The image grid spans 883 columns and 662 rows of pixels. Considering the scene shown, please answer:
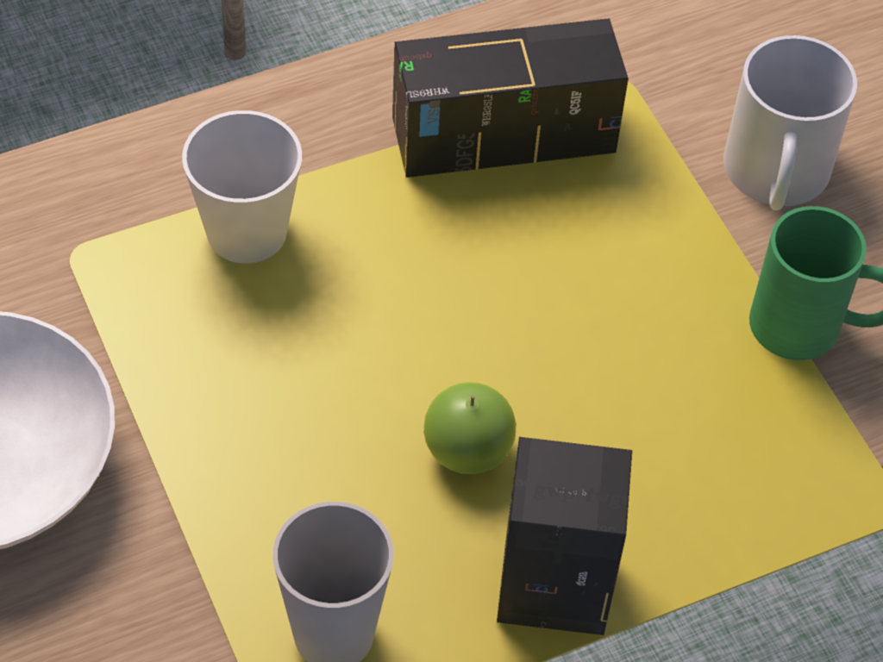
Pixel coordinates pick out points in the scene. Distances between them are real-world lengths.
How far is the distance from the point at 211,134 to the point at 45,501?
0.30 metres

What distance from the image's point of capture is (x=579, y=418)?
1497mm

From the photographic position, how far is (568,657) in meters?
2.22

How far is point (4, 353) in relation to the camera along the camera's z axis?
1.48 m

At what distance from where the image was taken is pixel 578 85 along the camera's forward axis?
156.6 centimetres

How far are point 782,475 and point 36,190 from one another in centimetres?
60.1

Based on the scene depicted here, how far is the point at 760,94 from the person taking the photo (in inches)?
64.21

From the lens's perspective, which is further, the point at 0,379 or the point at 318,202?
the point at 318,202

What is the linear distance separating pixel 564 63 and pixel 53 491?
49.5 cm

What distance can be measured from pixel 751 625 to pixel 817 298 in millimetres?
849

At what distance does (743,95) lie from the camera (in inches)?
61.64

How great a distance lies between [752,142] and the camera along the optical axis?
1580mm

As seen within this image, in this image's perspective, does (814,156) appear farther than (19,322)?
Yes

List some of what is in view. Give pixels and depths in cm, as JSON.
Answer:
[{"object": "box", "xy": [508, 96], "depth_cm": 156.2}]

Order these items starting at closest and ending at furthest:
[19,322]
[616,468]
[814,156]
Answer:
[616,468]
[19,322]
[814,156]

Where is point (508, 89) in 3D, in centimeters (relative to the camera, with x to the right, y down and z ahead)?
(5.0, -18.0, 155.8)

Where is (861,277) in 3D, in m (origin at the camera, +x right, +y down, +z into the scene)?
(0.297, -0.038, 1.482)

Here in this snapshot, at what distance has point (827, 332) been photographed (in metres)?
1.51
